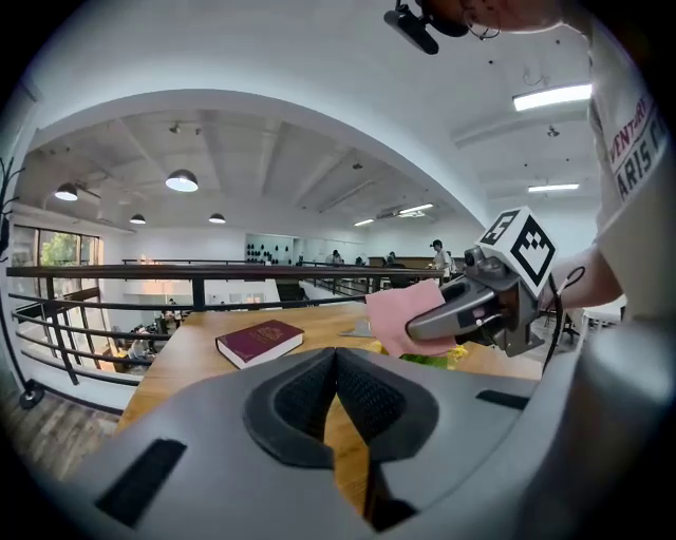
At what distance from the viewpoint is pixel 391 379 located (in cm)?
6.4

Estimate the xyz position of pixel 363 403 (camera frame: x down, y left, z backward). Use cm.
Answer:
(7.5, -1.5, -7.3)

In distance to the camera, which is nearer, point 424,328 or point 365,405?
point 365,405

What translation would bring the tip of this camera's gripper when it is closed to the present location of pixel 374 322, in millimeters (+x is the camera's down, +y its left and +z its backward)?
(13, -40, -83)

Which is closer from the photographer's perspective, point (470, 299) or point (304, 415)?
point (304, 415)

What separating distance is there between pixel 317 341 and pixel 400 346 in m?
0.393

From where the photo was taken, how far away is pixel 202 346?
365mm

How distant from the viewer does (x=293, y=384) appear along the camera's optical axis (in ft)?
0.215

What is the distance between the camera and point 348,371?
85mm

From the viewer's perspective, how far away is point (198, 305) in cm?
68.1

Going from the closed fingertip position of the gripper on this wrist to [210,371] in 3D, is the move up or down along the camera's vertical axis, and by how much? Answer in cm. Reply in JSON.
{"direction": "down", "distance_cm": 18.8}

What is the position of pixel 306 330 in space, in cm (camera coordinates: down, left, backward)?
(23.8, 11.6, -59.2)

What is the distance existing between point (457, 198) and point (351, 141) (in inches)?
88.94

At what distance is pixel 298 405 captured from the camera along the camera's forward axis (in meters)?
0.066

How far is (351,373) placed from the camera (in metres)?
0.083

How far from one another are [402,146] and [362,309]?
1791mm

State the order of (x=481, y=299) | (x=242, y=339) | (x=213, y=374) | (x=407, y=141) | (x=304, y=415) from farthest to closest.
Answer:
(x=407, y=141), (x=242, y=339), (x=213, y=374), (x=481, y=299), (x=304, y=415)

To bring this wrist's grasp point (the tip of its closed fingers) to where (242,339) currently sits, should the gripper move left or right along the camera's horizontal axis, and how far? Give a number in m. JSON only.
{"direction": "left", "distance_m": 0.268}

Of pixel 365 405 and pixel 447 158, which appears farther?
pixel 447 158

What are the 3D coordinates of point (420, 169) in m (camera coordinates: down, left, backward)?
(-1.220, -1.021, -1.615)

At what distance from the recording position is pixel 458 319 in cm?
13.5

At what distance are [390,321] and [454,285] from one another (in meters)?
0.102

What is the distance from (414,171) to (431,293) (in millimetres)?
2136

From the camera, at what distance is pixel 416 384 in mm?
57

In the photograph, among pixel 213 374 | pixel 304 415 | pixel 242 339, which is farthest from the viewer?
pixel 242 339

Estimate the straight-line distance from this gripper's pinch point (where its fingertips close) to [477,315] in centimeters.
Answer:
13.8

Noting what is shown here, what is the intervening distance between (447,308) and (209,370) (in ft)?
1.586
